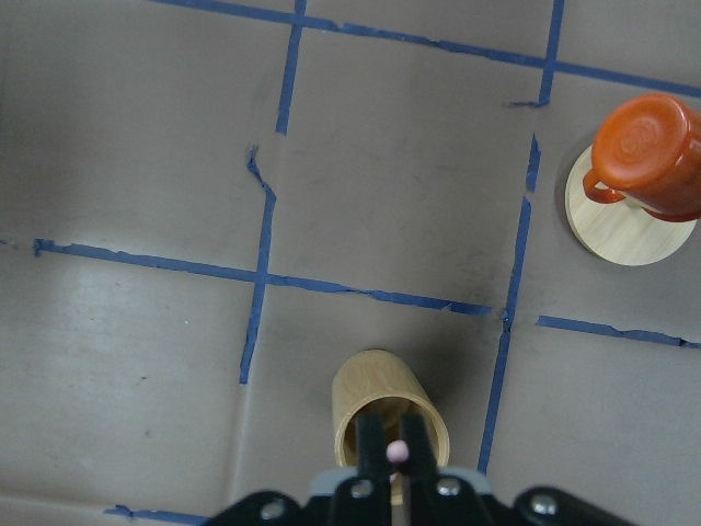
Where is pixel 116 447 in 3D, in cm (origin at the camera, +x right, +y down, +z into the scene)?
(-22.5, 17.6, 47.3)

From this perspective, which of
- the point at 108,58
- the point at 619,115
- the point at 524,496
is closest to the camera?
the point at 524,496

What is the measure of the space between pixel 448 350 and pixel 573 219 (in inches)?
6.57

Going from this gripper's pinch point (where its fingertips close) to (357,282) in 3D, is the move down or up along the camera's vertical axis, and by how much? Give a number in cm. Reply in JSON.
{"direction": "up", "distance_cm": 3.9}

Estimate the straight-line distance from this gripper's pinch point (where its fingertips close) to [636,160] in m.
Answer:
0.267

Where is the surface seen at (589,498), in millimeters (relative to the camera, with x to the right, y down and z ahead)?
(228, 234, 495)

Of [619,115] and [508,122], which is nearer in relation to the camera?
[619,115]

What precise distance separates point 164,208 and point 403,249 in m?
0.222

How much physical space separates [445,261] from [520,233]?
7.6 cm

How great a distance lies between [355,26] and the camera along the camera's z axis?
46.0cm

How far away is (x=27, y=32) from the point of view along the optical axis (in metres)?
0.449

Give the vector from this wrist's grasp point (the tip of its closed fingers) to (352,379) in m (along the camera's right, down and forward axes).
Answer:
(-0.015, 0.037, 0.251)

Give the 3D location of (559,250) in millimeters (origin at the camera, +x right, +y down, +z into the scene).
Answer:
(191, -9, 479)

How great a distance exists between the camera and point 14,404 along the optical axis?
46.7cm

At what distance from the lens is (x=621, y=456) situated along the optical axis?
493 mm

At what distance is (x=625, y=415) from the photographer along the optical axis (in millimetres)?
491

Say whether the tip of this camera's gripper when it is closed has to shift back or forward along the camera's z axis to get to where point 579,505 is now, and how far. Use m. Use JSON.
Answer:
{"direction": "back", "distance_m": 0.054}

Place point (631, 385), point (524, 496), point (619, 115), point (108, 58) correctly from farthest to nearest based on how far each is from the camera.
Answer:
point (631, 385)
point (108, 58)
point (619, 115)
point (524, 496)

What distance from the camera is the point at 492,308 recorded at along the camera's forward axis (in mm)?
479

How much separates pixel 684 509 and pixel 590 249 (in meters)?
0.281

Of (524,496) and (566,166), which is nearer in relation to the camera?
(524,496)

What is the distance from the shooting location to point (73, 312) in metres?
0.464

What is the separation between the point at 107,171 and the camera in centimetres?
45.8

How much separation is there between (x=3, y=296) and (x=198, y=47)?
28.8cm

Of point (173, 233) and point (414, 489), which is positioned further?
point (173, 233)

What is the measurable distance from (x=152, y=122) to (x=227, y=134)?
67mm

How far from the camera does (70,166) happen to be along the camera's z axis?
1.499 feet
